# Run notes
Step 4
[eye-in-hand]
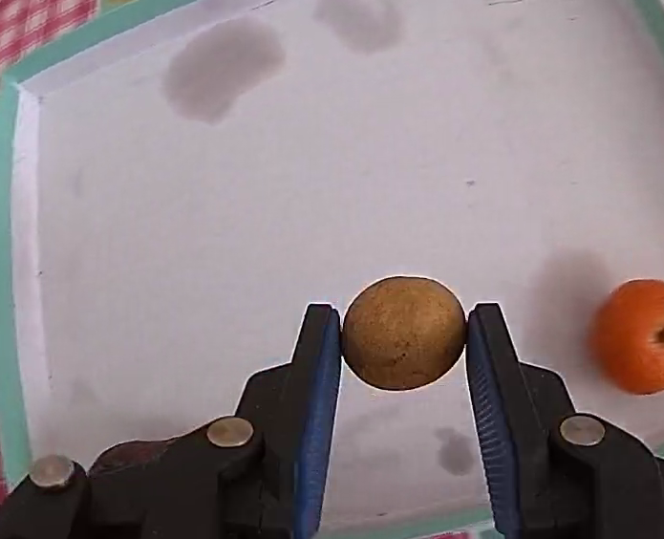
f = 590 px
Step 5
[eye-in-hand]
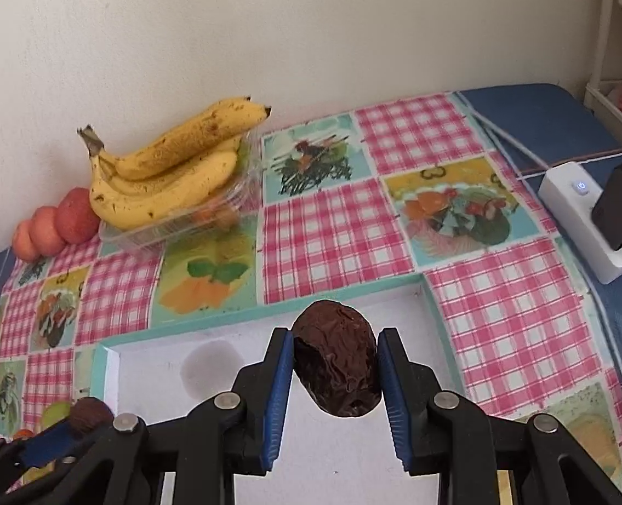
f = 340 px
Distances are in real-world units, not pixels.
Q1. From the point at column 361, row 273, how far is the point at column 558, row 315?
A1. 161 millimeters

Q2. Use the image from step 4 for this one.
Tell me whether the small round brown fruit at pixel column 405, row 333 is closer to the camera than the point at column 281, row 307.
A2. yes

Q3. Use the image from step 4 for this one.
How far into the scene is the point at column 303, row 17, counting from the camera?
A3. 244 millimeters

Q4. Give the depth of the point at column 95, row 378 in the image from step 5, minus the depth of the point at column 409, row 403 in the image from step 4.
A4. 44 millimeters

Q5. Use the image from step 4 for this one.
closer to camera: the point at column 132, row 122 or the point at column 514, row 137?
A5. the point at column 514, row 137

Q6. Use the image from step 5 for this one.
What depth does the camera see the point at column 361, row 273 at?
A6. 262 millimeters

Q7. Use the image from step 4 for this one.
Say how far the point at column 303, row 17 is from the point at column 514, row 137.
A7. 110 millimeters

